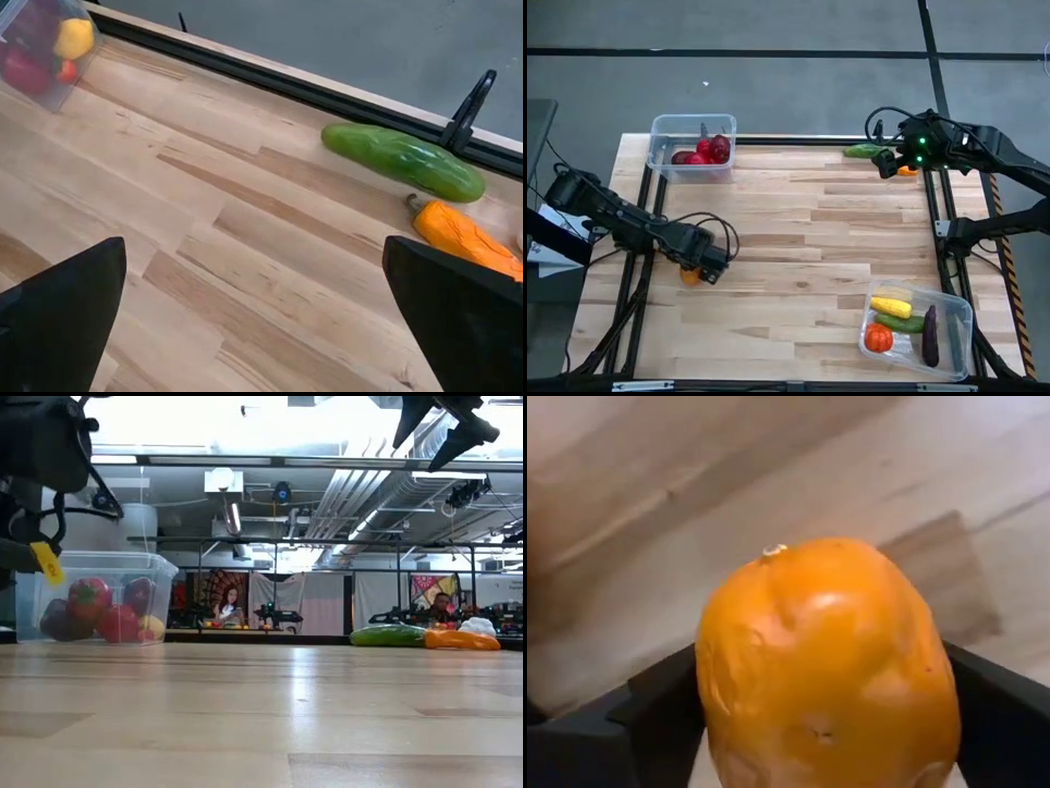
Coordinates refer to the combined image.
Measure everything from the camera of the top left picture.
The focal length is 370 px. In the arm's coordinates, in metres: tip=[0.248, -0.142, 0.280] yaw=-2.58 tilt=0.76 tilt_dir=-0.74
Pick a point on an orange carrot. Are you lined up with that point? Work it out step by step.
Orange carrot: pixel (470, 244)
Spot straight below the gripper: (308, 307)
Offset right in the image ≈ 0.149 m
Offset up in the image ≈ 0.049 m
Image right, in the arm's axes = (cos(yaw), sin(yaw)) = (cos(-2.58), sin(-2.58)) = (-0.846, -0.533)
Image up, in the arm's axes = (-sin(yaw), cos(yaw)) = (0.533, -0.846)
Move = offset right · image right + offset up · image up = 0.149 · (-0.846, -0.533) + 0.049 · (0.533, -0.846) = (-0.100, -0.121) m
Goal = tip + move = (0.248, -0.142) + (-0.100, -0.121) = (0.148, -0.263) m
Distance to move = √((-0.100)² + (-0.121)²) = 0.157 m
Lined up (within 0.02 m)? 0.157 ≥ 0.02, so no
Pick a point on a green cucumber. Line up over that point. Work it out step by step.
Green cucumber: pixel (404, 160)
Spot straight below the gripper: (308, 307)
Offset right in the image ≈ 0.107 m
Offset up in the image ≈ 0.134 m
Image right, in the arm's axes = (cos(yaw), sin(yaw)) = (cos(-2.58), sin(-2.58)) = (-0.846, -0.533)
Image up, in the arm's axes = (-sin(yaw), cos(yaw)) = (0.533, -0.846)
Move = offset right · image right + offset up · image up = 0.107 · (-0.846, -0.533) + 0.134 · (0.533, -0.846) = (-0.019, -0.170) m
Goal = tip + move = (0.248, -0.142) + (-0.019, -0.170) = (0.229, -0.312) m
Distance to move = √((-0.019)² + (-0.170)²) = 0.171 m
Lined up already (within 0.02 m)? 0.171 ≥ 0.02, so no
